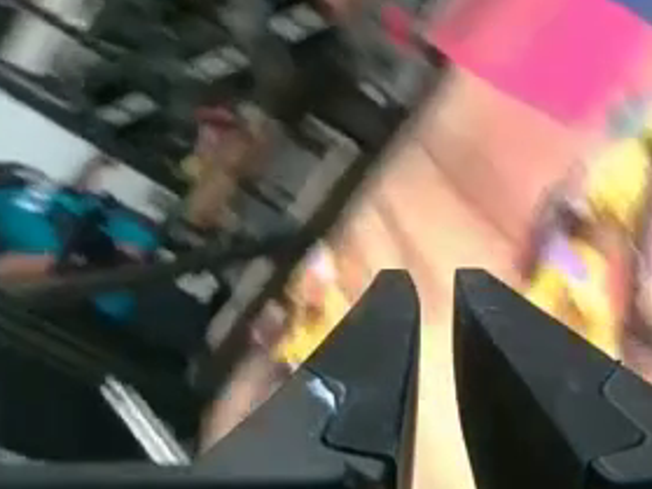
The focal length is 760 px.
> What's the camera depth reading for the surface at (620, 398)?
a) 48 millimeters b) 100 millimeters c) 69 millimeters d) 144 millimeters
c) 69 millimeters
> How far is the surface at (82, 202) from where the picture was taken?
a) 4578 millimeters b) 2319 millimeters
b) 2319 millimeters
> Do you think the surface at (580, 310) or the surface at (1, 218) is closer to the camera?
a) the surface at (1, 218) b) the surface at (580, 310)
b) the surface at (580, 310)
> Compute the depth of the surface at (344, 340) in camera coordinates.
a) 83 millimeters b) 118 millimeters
a) 83 millimeters
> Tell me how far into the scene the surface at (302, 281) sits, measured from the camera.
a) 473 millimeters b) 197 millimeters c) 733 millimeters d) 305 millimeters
c) 733 millimeters
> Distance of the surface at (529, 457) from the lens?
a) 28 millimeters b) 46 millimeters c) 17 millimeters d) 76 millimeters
d) 76 millimeters
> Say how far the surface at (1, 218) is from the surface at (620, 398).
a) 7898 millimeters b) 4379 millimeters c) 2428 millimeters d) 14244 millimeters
c) 2428 millimeters
